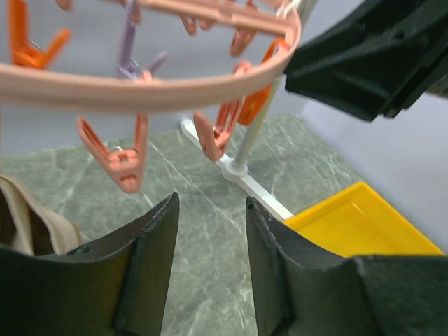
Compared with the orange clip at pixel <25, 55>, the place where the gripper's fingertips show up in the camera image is lower.
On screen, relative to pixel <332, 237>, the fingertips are higher.
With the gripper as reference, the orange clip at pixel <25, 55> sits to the left.
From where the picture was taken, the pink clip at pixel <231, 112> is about 18 cm away.
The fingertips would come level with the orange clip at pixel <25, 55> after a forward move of 9 cm.
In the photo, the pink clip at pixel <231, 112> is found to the right of the gripper.
